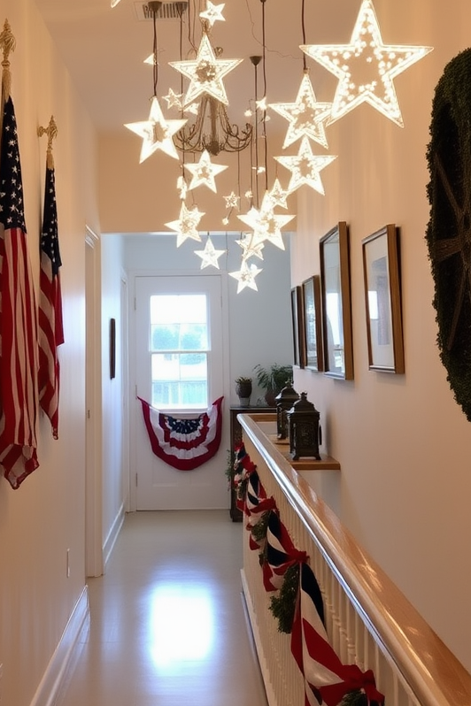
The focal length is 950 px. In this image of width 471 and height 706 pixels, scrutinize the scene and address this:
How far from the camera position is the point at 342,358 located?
4.84m

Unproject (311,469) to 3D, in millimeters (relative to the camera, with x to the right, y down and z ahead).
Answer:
(401, 613, 5170)

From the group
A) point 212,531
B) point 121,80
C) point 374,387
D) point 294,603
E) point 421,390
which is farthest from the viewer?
point 212,531

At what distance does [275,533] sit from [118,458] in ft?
19.0

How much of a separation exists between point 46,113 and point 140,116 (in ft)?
5.88

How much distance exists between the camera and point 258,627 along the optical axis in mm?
4500

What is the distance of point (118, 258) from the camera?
8575mm

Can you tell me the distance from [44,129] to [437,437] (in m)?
2.15

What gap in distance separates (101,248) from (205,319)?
2976 mm

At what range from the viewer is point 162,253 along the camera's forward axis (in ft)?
31.7

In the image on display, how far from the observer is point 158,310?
970cm

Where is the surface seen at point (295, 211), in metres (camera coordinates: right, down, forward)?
(0.43, -1.02, 6.84)

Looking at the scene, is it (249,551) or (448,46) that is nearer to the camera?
(448,46)

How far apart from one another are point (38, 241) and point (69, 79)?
4.55 feet

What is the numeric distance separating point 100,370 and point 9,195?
369 centimetres

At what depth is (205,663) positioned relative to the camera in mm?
4888

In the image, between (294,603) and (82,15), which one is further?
(82,15)

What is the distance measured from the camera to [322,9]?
14.2 feet

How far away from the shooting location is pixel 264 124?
18.8 ft

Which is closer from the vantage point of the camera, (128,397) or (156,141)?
(156,141)

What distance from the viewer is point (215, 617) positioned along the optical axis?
18.6ft

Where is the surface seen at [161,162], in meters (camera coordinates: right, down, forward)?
(-0.53, -1.36, 6.70)

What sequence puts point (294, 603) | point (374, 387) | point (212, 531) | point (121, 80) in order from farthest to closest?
point (212, 531) > point (121, 80) > point (374, 387) > point (294, 603)
